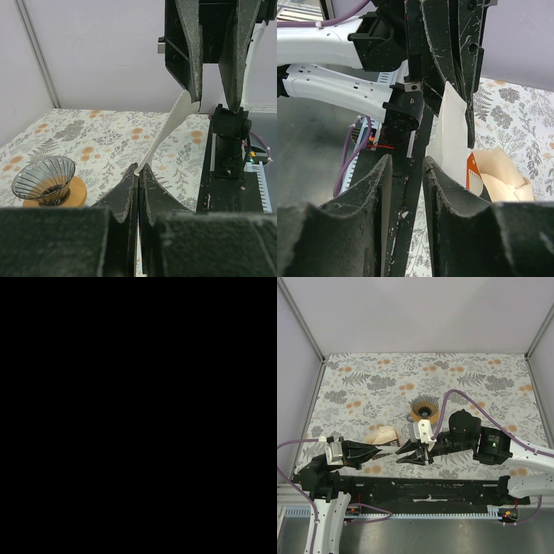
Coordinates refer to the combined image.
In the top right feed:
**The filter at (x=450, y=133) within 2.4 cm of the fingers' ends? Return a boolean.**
False

